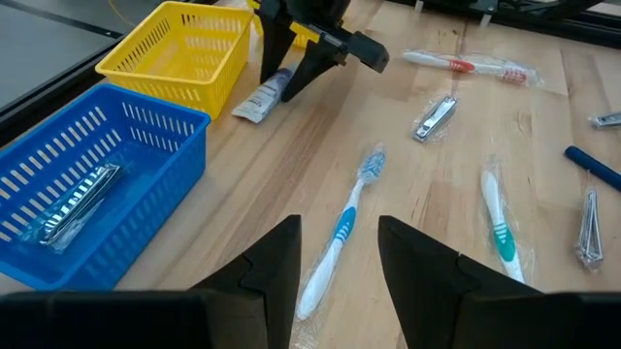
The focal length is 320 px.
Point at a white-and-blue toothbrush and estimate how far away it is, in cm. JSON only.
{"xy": [372, 168], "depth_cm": 28.5}
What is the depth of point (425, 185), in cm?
28.7
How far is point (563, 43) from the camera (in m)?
0.470
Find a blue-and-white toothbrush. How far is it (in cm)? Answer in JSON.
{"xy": [503, 237], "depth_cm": 24.6}
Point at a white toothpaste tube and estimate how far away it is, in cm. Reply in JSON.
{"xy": [255, 108], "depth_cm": 32.6}
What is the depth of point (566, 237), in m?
0.260
